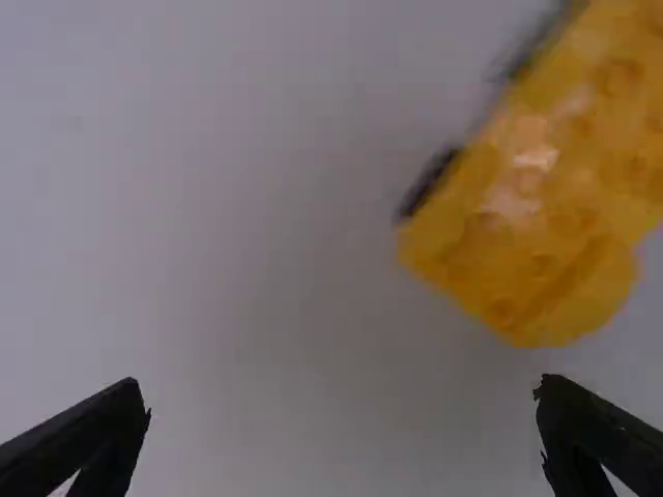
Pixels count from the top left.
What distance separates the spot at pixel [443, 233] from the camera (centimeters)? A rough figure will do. 13
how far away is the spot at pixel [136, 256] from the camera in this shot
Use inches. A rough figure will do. 7
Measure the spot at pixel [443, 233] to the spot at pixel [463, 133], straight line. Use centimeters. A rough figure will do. 4
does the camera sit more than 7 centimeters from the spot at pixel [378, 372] yes
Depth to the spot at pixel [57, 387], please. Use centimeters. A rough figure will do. 19
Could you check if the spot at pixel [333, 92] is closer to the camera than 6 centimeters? no
